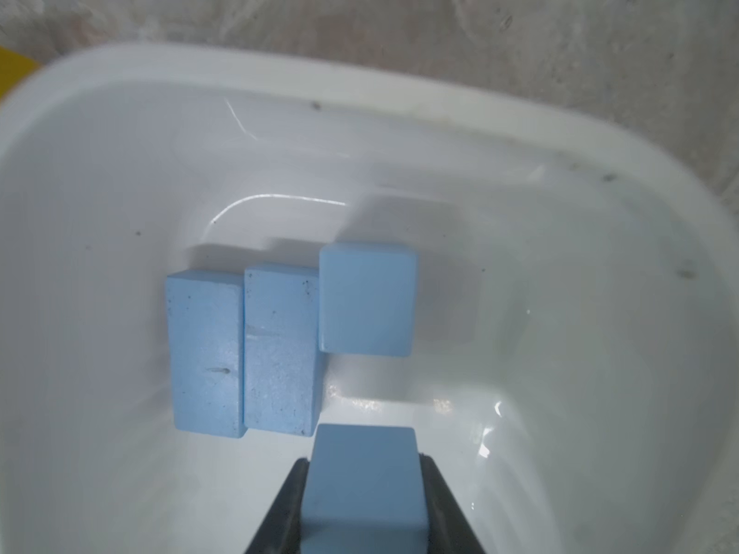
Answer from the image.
[INFO] distance from camera to pixel (5, 393): 7.3 cm.
[INFO] distance between pixel (245, 34) and pixel (5, 393): 12.4 cm.
[INFO] estimated 3D distance, pixel (126, 356) to pixel (199, 444): 6.0 cm.
[INFO] sensor-to-pixel (191, 292) distance: 11.0 cm.
[INFO] closer to viewer pixel (199, 444) vs pixel (140, 439): Pixel (140, 439).
[INFO] pixel (126, 356) observed depth: 10.5 cm.
[INFO] pixel (103, 510) range from camera: 10.7 cm.
